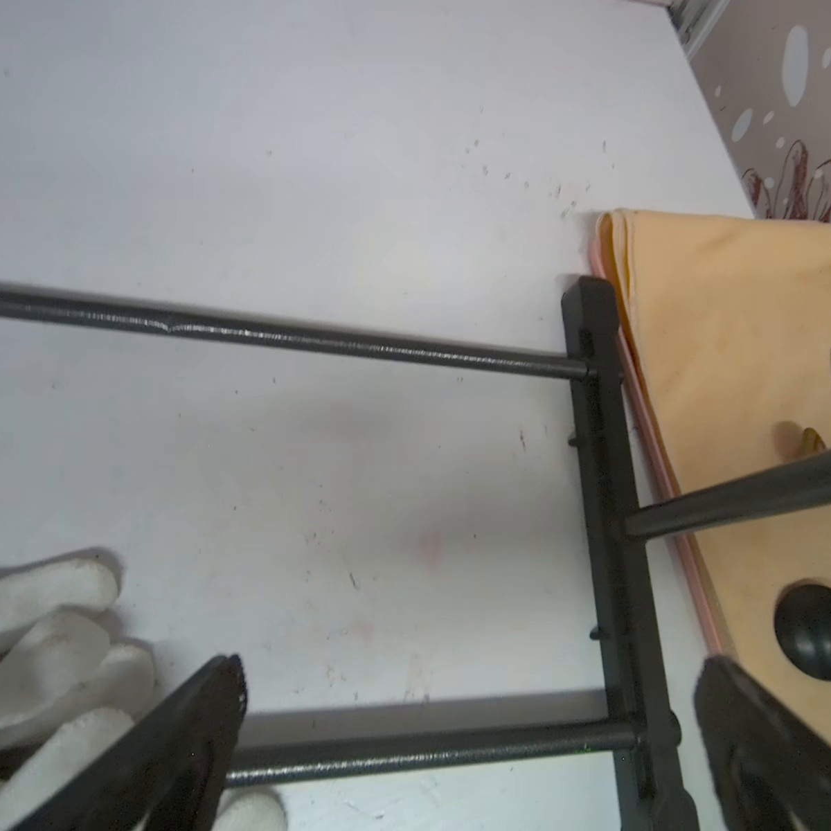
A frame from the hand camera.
With respect to the gripper tips, the lateral displacement of the orange cloth at pixel (734,324) is 19.8 centimetres to the right.
The approach depth from the fingertips to the orange cloth at pixel (734,324) is about 27.8 centimetres.
